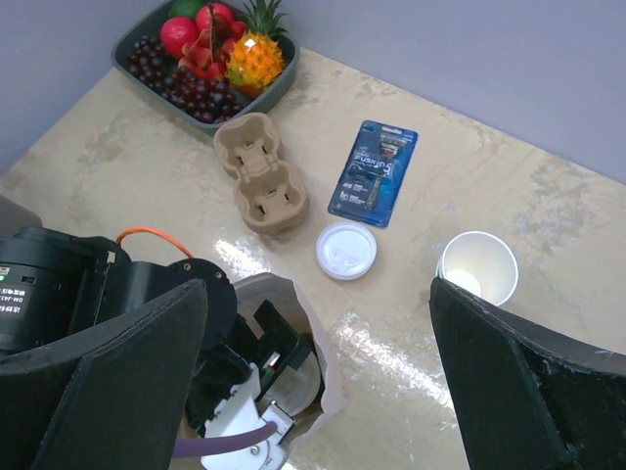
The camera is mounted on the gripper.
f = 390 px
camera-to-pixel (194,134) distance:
73.7 centimeters
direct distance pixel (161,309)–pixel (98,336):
2.2 centimeters
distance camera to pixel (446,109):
69.8 centimeters
